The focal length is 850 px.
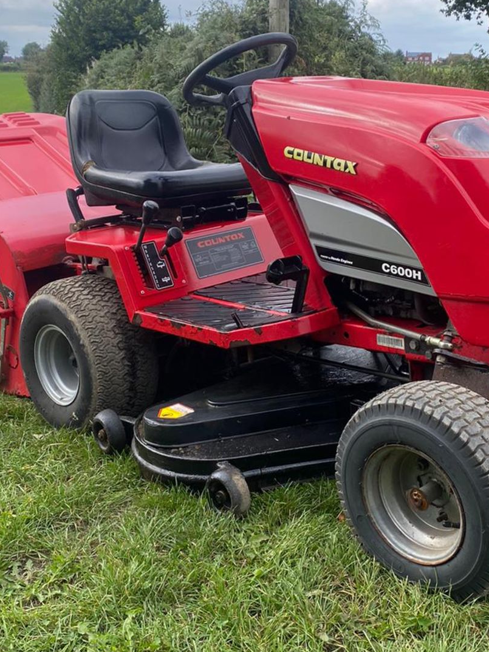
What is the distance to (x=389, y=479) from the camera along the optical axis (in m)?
2.51

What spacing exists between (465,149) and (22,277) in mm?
2437

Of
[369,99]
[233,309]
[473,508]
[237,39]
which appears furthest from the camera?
[237,39]

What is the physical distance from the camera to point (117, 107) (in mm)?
4116

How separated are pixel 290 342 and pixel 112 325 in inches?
30.7

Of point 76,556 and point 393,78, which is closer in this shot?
point 76,556

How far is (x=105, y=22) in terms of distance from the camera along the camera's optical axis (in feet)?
80.7

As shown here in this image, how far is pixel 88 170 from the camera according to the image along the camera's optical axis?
148 inches

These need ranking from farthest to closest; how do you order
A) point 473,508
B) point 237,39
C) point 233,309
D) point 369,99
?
1. point 237,39
2. point 233,309
3. point 369,99
4. point 473,508

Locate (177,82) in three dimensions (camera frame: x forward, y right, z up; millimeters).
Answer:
(11231, -900, 3244)

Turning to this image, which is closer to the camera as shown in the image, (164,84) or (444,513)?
(444,513)

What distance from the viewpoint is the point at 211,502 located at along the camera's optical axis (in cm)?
289

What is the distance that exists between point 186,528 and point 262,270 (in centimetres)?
132

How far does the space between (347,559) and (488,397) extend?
632 mm

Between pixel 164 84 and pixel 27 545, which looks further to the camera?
pixel 164 84

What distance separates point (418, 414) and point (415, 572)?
456mm

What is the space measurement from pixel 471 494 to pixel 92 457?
1.69 metres

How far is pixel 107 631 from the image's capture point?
2.35 m

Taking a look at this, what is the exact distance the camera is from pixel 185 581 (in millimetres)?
2539

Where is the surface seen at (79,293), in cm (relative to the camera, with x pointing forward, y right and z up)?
(360, -69, 14)

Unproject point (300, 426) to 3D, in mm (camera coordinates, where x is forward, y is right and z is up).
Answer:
(3000, 196, -348)

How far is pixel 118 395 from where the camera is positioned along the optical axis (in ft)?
11.6

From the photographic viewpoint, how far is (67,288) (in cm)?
365
